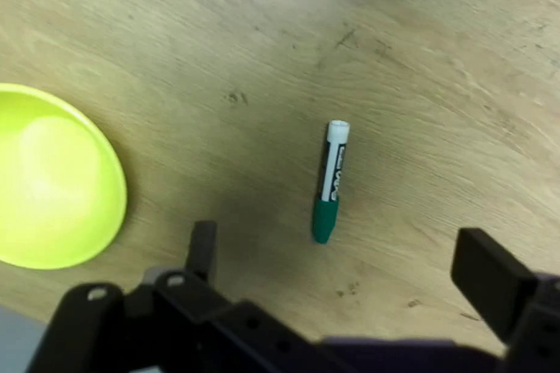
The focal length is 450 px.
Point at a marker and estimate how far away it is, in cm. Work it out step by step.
Location: (327, 200)
Endpoints: (320, 243), (339, 120)
Size in the image = sqrt((339 - 320)**2 + (243 - 120)**2) = 124 px
Actual size ~ 12.6 cm
Distance = focal length * actual size / size in the image = 450 * 12.6 / 124 = 45.7 cm
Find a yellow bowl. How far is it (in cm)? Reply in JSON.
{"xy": [22, 172], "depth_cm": 43.8}
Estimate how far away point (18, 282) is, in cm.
51.2
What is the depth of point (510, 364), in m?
0.08
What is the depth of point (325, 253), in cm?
47.9
